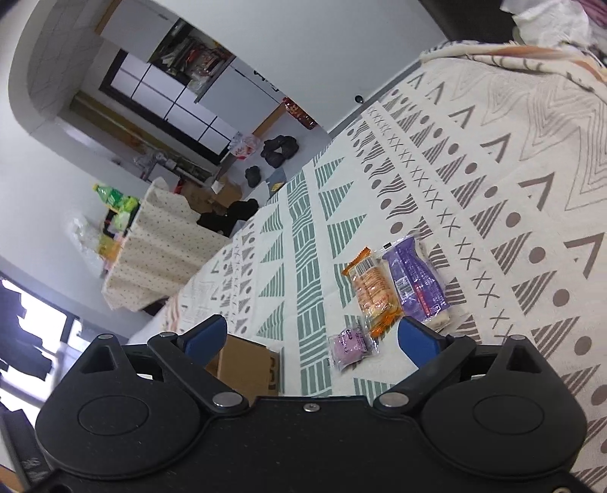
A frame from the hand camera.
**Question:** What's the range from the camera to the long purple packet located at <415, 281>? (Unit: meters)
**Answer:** I'd say 0.264 meters.

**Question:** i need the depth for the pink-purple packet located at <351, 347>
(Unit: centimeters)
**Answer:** Roughly 29.0 centimeters from the viewpoint.

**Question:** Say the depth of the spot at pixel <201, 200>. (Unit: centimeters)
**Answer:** Roughly 213.1 centimeters.

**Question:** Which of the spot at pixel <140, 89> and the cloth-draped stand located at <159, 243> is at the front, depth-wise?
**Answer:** Going with the cloth-draped stand located at <159, 243>.

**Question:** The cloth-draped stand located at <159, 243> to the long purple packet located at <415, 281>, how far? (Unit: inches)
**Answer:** Estimated: 37.6 inches.

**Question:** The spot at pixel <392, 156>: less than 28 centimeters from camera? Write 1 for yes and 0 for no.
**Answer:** 0

